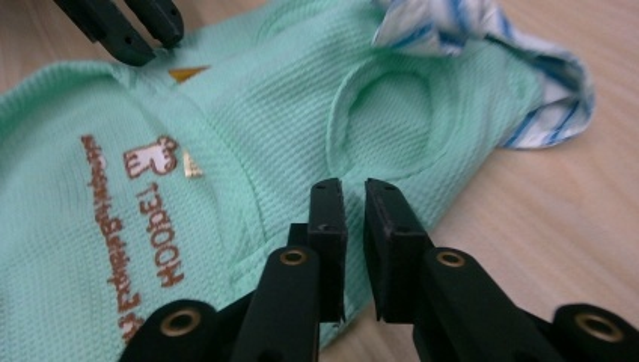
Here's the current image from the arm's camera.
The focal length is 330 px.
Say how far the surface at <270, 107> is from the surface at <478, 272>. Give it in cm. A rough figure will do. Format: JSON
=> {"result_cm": 8}
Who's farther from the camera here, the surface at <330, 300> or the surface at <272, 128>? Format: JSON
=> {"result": "surface at <272, 128>"}
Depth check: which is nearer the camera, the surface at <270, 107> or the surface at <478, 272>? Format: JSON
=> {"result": "surface at <478, 272>"}
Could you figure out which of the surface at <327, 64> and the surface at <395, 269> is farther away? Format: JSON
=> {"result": "surface at <327, 64>"}
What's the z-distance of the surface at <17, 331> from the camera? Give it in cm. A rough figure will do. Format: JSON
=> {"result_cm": 12}
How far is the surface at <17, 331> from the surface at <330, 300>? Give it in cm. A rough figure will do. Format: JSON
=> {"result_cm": 12}
